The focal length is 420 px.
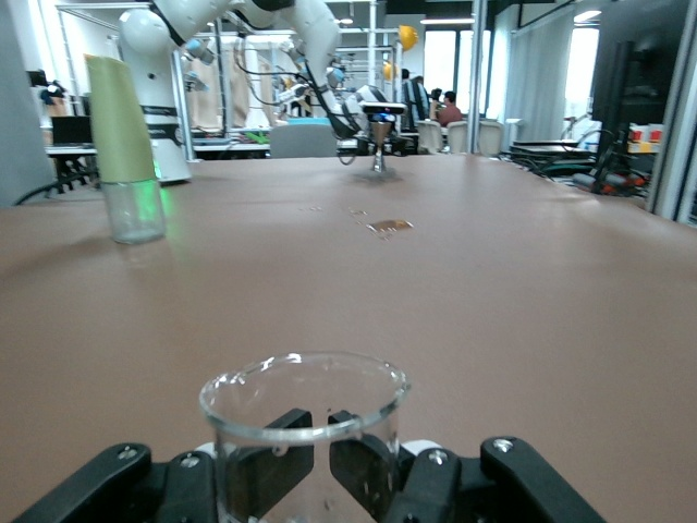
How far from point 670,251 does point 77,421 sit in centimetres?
61.7

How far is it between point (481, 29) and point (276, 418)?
1.785 metres

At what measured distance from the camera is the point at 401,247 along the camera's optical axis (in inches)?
21.56

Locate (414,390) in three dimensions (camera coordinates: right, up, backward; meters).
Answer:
(0.040, -0.080, -0.263)

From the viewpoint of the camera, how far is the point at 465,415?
0.240 m

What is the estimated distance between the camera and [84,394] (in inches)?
10.34

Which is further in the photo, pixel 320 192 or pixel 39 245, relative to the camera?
pixel 320 192

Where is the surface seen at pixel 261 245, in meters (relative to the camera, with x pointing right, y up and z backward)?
(-0.119, 0.023, -0.563)

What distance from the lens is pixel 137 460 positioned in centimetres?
9.8

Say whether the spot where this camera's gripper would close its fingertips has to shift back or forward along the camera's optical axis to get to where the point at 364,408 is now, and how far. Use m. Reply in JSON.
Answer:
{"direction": "back", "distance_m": 0.034}

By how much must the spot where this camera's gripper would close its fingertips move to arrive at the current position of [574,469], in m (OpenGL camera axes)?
(0.119, -0.040, -0.038)

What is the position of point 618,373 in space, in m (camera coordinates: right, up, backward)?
(0.177, -0.073, -0.276)

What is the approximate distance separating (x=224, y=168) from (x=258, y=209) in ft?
2.528

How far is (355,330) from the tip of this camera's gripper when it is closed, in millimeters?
174

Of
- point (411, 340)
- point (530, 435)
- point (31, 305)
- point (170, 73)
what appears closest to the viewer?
point (530, 435)

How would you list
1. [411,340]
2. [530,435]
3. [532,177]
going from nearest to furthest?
[530,435] → [411,340] → [532,177]

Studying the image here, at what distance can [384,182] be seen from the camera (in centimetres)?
106.8

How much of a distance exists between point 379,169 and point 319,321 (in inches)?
37.25

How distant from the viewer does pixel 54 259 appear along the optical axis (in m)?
0.519

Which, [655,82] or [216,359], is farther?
[655,82]

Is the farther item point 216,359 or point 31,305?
point 31,305

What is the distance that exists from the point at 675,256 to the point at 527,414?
389 mm

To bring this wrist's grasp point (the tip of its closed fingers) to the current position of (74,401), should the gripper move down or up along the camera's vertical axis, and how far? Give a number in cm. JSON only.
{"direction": "down", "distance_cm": 2.5}

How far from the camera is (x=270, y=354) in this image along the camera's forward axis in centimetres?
30.5

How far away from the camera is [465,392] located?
26.0cm

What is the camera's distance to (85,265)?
0.500m

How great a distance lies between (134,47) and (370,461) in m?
1.101
